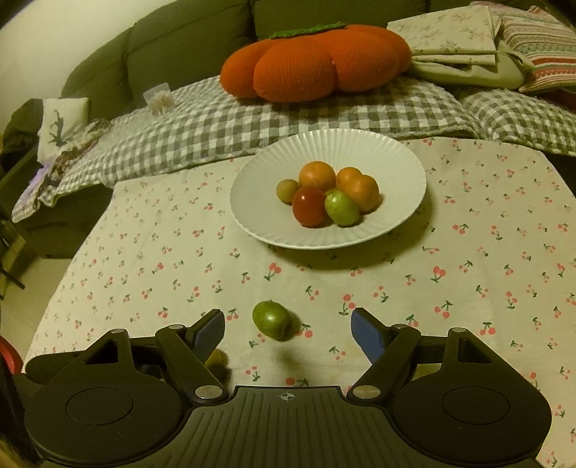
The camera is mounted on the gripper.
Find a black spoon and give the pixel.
I can't spot any black spoon.
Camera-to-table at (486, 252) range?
The distance from the camera to the table at (486, 252) comes out to 210 mm.
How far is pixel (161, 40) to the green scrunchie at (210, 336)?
No green scrunchie in view, so I can't say.
